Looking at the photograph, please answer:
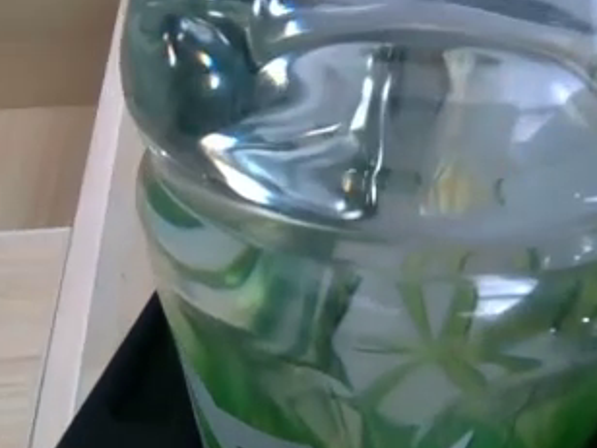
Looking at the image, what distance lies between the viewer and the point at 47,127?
1.277 metres

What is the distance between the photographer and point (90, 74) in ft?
3.968

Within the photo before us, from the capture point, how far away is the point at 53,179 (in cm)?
118.0

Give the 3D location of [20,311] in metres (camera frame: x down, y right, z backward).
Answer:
(0.050, -0.158, -0.370)

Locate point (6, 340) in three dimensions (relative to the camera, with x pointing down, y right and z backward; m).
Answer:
(0.064, -0.160, -0.358)

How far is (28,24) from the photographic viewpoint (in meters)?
1.140

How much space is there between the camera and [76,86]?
1.225 meters

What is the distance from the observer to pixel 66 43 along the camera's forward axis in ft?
3.835

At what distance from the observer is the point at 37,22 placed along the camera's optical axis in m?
1.139

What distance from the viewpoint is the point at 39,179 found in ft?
3.872

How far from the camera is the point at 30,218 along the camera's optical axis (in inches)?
43.17
